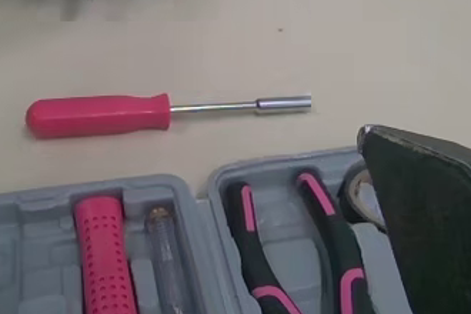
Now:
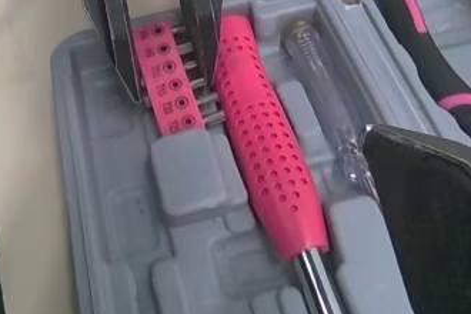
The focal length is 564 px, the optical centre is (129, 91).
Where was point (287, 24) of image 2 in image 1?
[149, 209]
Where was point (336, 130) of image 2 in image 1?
[169, 305]
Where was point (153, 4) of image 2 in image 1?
[50, 179]
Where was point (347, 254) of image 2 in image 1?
out of view
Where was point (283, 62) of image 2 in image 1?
[144, 239]
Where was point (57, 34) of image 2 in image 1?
out of view
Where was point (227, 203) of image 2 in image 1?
out of view
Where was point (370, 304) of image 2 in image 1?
out of view
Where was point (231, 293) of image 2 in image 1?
out of view
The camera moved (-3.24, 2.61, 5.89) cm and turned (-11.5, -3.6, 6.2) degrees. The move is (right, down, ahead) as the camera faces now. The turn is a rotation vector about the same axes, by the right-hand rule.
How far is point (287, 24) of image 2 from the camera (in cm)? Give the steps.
Match in image 1: (149, 209)
Lens distortion: small
Corrected for the turn = (149, 209) rotated by (11.5, 3.6, -6.2) degrees = (190, 90)
Disparity in x = 190 - 287 = -97 px
Pixels from centre = 190 - 129 = 61 px
Depth = (focal length · move right - pixels from centre · move ahead) / disparity = (564 · (-3.24) - 61 · 5.89) / (-97) = (-1827.36 - 359.29) / (-97) = -2186.65 / (-97) = 22.5 cm
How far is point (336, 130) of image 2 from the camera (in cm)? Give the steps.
Match in image 1: (169, 305)
Lens distortion: small
Corrected for the turn = (169, 305) rotated by (11.5, 3.6, -6.2) degrees = (218, 177)
Disparity in x = 218 - 336 = -118 px
Pixels from centre = 218 - 129 = 89 px
Depth = (focal length · move right - pixels from centre · move ahead) / disparity = (564 · (-3.24) - 89 · 5.89) / (-118) = (-1827.36 - 524.21) / (-118) = -2351.57 / (-118) = 19.9 cm
